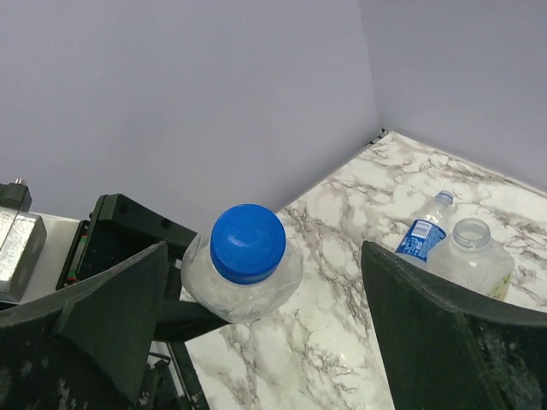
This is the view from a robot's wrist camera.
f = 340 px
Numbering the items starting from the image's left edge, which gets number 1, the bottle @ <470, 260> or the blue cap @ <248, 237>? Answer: the blue cap
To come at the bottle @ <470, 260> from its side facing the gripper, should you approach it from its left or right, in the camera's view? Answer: left
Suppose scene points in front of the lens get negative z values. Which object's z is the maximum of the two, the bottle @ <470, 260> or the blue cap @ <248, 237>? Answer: the blue cap
